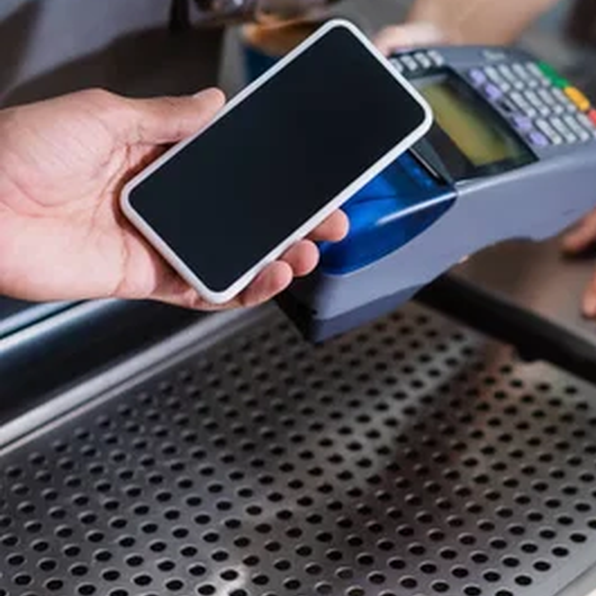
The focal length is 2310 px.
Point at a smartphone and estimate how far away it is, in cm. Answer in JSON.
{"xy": [275, 160], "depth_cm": 102.2}
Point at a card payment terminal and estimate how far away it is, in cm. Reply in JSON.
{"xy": [464, 181], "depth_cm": 106.4}
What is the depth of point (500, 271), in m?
1.253
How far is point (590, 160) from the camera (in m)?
1.130
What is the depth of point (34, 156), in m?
1.036
